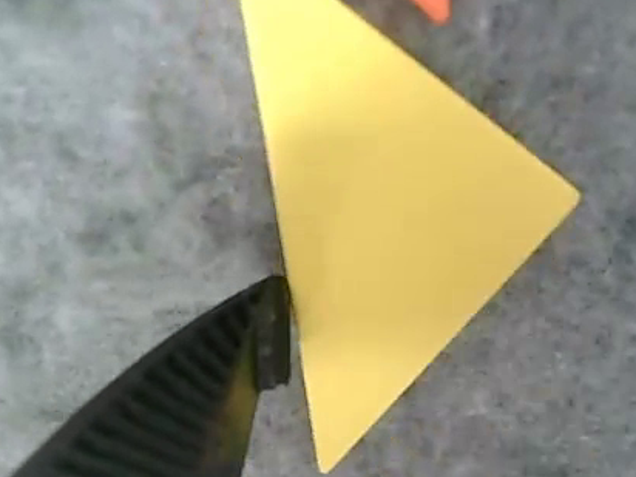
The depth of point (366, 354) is 4.8 inches.
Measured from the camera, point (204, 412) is 3.8 inches away.
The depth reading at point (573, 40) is 4.4 inches.
